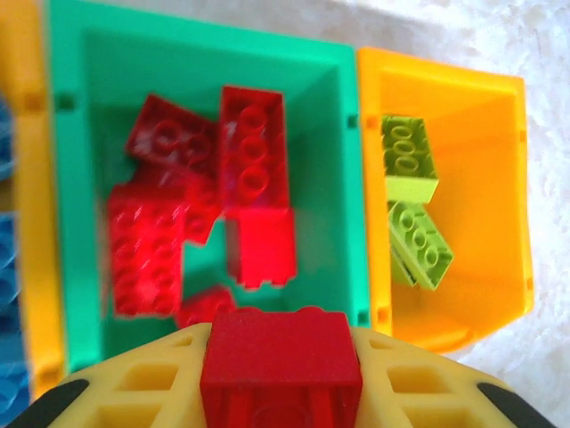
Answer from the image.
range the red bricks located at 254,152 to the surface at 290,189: 4cm
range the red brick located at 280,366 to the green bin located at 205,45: 12cm
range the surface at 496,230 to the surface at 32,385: 25cm
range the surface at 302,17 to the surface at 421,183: 14cm
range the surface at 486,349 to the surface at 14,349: 34cm
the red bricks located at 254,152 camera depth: 17cm
